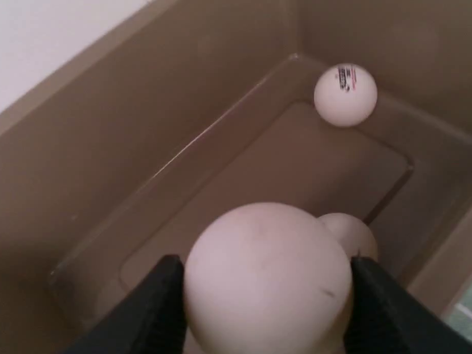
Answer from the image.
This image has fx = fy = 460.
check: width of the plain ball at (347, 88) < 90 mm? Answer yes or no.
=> yes
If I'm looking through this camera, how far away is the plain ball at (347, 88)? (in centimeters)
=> 30.7
